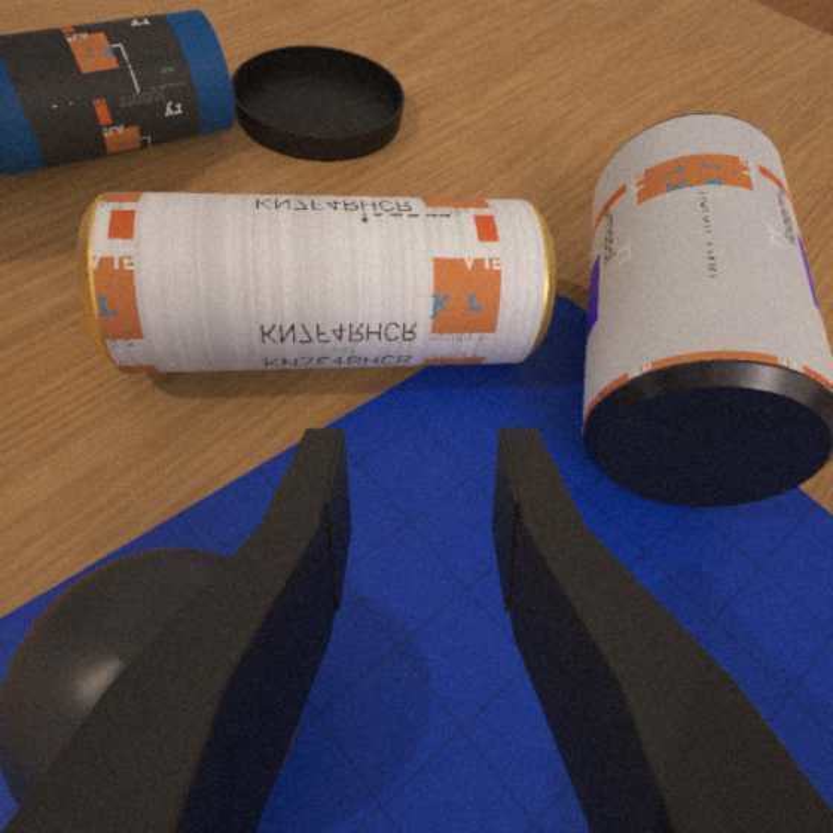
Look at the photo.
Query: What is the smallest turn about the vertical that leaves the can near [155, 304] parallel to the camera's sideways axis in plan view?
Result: 8 degrees
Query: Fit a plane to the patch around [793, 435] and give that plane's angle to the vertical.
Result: 0 degrees
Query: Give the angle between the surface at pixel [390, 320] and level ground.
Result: 70 degrees
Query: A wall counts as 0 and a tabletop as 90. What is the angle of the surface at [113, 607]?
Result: 68 degrees
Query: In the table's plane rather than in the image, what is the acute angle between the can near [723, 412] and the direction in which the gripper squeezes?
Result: 79 degrees
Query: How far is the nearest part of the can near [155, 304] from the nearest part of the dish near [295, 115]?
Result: 8.0 cm
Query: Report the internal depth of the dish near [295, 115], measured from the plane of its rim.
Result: 0.9 cm
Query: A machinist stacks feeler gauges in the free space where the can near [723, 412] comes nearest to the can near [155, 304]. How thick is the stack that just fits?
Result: 1.3 cm
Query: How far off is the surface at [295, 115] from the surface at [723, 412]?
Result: 23.8 cm
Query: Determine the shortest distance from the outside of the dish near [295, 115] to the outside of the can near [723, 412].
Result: 10.1 cm
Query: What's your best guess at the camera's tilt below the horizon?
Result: 55 degrees
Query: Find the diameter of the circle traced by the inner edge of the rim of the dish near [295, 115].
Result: 7.7 cm
